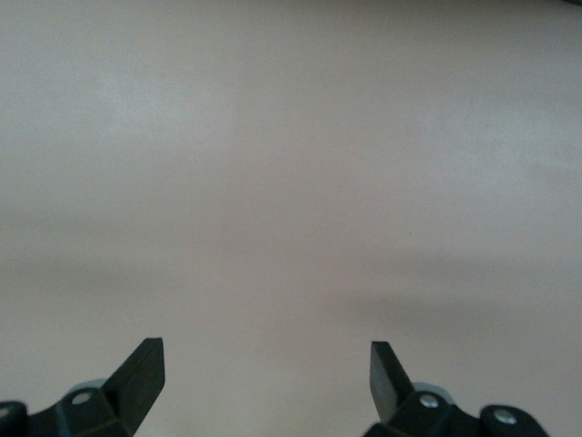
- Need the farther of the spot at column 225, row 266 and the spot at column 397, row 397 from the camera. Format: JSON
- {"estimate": "spot at column 225, row 266"}
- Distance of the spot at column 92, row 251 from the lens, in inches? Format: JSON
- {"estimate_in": 22}
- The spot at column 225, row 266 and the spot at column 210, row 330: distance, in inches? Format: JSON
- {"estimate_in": 5}
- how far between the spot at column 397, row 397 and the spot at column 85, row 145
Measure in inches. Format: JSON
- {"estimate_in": 23}
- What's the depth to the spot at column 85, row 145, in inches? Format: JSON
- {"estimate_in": 21}
